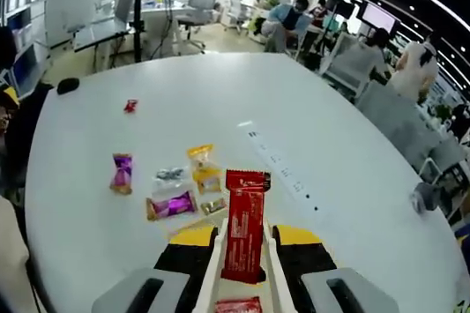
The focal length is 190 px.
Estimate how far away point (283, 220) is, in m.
0.319
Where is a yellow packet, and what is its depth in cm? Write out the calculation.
Position in the image: (205, 170)
Edge pixels: (192, 172), (218, 166)
Apparent span = √((218 - 192)² + (172 - 166)²) = 27 px
True span ≈ 5.0 cm
Depth = focal length × true span / apparent span = 190 × 5.0 / 27 = 35.2 cm
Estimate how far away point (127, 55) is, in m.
2.183
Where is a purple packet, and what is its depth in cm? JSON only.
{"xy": [183, 203], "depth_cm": 28.9}
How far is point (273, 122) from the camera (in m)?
0.512
